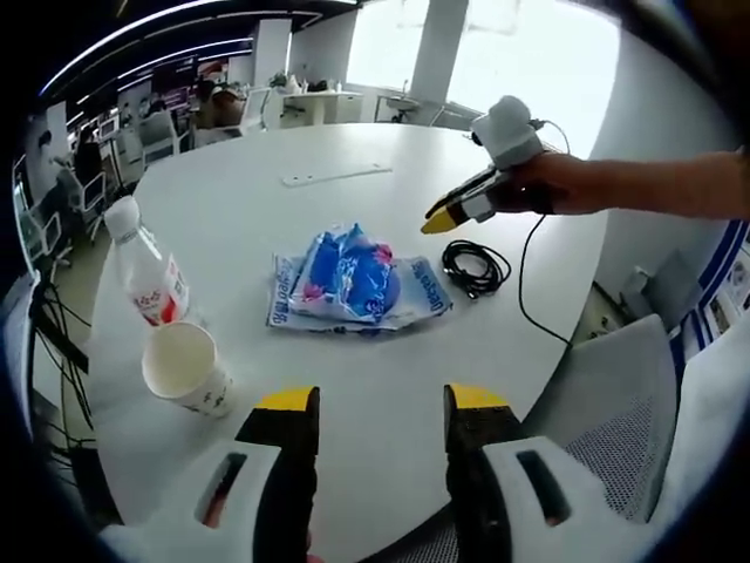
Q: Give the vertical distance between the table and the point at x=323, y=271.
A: 3 centimetres
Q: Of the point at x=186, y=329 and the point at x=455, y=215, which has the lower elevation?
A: The point at x=186, y=329
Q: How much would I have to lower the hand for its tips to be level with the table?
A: 11 centimetres
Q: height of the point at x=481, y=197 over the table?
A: 13 centimetres
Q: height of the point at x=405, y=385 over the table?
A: 0 centimetres
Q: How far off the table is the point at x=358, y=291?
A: 2 centimetres
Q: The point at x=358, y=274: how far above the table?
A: 2 centimetres
